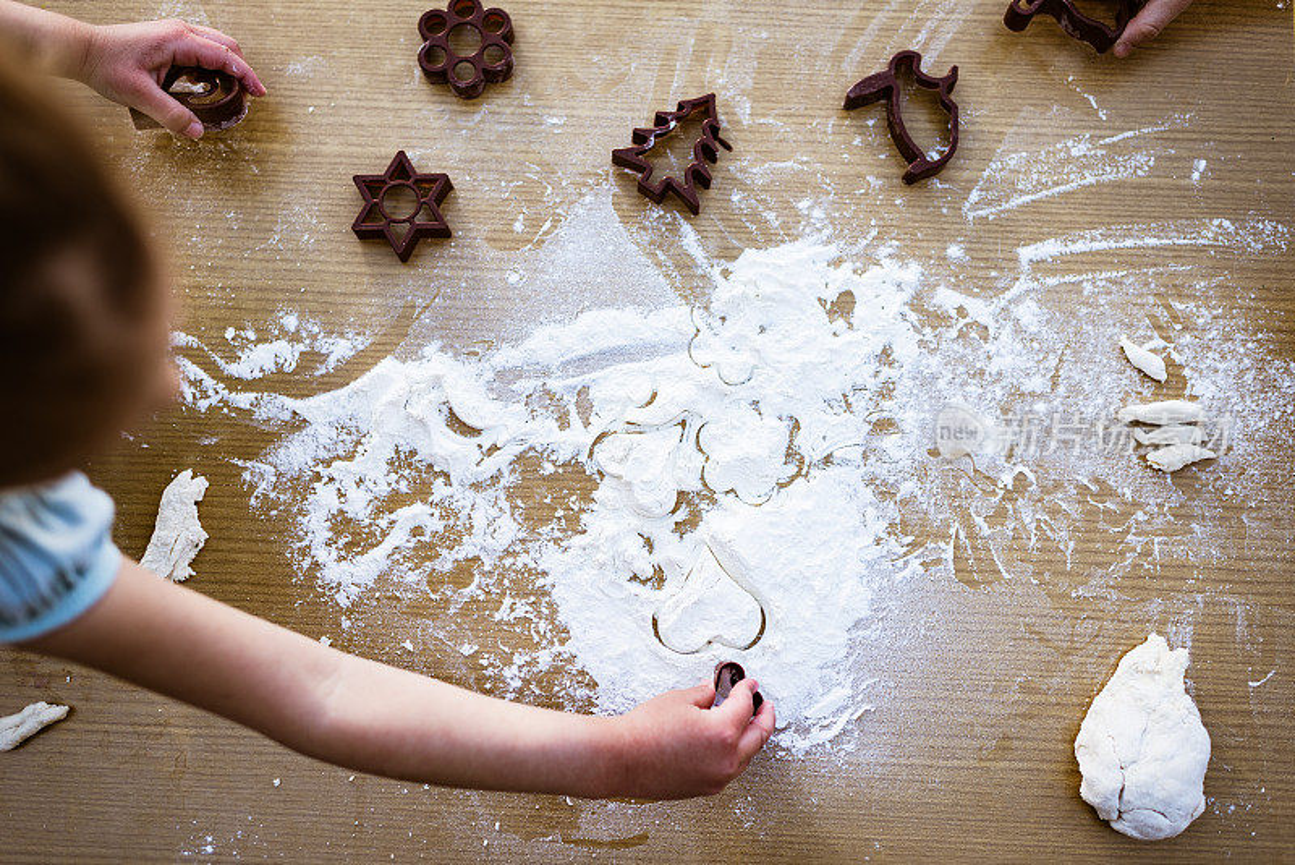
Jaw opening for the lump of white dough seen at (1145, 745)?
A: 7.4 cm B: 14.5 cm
A
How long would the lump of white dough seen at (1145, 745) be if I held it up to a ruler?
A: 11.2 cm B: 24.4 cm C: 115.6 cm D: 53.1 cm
A
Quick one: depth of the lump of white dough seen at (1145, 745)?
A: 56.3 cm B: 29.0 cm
A
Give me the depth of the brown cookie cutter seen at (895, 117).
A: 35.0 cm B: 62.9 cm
B
